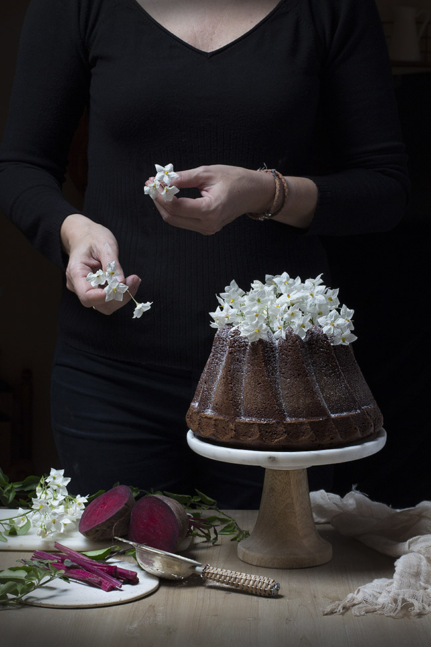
**Question:** Can you tell if point x=113, y=460 is more than 0.8 meters away from the camera?
**Answer:** Yes

**Question:** depth of the bundt cake at x=282, y=378
**Answer:** Roughly 1.45 meters

**Question:** Can you tell how far the cake stand is from the camera?
**Answer:** Roughly 1.48 meters

**Question:** What's the camera depth reading for the beaded bracelet at x=276, y=198?
**Answer:** Roughly 1.59 meters

**Question:** Compute the depth of the halved beetroot at x=158, y=522 in camera coordinates.
**Answer:** Roughly 1.46 meters

**Question:** How far is the cake stand at x=286, y=501 away from the beaded bracelet at x=276, y=198?
**Answer:** Roughly 0.40 meters

**Question:** I want to know how far point x=297, y=16 is from the camera.
**Answer:** Roughly 1.72 meters

